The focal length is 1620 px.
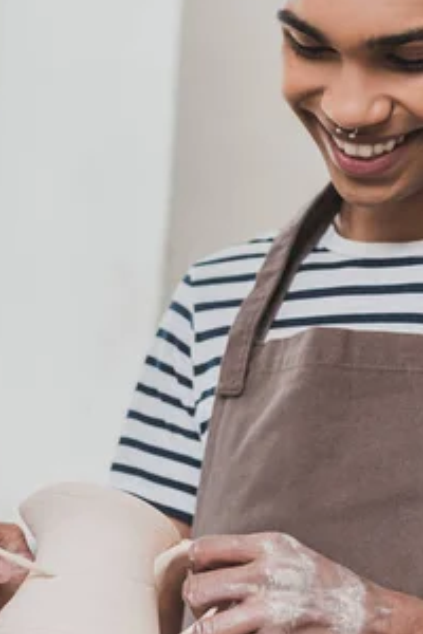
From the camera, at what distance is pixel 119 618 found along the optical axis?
100cm

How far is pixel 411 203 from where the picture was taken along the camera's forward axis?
3.94 ft

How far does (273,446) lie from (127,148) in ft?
3.18

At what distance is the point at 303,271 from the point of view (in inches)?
50.1

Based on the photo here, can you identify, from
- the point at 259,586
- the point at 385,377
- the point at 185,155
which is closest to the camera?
the point at 259,586

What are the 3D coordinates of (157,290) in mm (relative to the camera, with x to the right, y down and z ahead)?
(-66, -32, 1979)

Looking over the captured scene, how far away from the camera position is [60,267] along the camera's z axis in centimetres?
219

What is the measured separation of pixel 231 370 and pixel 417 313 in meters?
0.16

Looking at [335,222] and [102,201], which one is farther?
[102,201]

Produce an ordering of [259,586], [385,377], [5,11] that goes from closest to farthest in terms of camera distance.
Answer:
1. [259,586]
2. [385,377]
3. [5,11]

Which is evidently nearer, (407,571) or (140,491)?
(407,571)

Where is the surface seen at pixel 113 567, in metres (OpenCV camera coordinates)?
(-0.06, 0.16, 1.03)

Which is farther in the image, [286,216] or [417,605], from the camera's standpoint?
[286,216]

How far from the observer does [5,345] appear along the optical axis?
230 centimetres

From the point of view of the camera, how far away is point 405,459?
1121 millimetres

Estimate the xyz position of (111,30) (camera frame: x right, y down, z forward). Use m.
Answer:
(-0.13, -0.38, 2.13)

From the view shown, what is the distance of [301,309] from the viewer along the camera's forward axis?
1.25 metres

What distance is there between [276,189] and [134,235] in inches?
7.5

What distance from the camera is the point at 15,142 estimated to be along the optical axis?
7.66ft

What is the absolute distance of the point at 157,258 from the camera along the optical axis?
1.98 metres

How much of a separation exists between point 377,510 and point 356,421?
0.07m

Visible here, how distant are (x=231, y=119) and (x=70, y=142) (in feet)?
0.92

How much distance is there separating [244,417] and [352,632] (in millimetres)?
284
